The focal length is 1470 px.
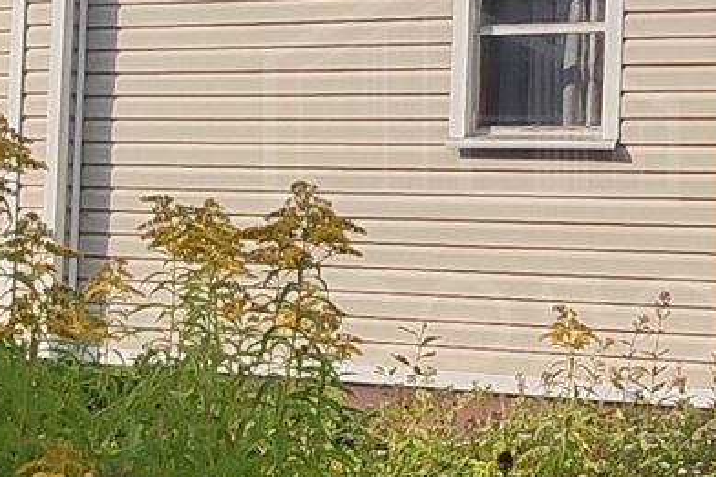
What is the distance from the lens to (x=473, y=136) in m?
7.38

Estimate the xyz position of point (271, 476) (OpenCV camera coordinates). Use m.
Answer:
(-0.18, 0.49, 3.04)

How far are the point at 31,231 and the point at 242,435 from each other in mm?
764

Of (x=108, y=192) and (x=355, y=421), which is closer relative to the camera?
(x=355, y=421)

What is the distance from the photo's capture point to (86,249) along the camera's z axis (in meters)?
8.54

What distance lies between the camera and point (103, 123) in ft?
27.6

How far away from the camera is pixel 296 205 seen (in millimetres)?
3538

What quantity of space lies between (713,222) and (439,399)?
1.81 m

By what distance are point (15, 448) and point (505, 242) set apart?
478cm

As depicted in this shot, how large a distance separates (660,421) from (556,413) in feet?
1.29

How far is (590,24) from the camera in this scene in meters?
7.19

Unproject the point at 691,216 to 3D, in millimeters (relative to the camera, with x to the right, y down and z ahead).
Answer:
(1581, -103, 6860)

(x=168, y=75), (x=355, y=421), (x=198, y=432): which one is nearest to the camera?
(x=198, y=432)

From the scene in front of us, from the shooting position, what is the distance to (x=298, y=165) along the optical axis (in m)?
7.91

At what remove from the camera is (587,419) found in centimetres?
448

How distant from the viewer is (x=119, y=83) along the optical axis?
837 centimetres

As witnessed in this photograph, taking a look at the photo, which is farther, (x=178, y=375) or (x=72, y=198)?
(x=72, y=198)

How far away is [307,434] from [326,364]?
0.19 m

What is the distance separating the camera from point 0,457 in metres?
2.74

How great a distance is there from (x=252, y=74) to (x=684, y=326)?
2751mm

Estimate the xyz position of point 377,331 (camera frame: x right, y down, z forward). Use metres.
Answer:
(0.10, 0.49, 7.68)

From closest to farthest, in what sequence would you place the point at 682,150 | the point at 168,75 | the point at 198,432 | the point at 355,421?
1. the point at 198,432
2. the point at 355,421
3. the point at 682,150
4. the point at 168,75
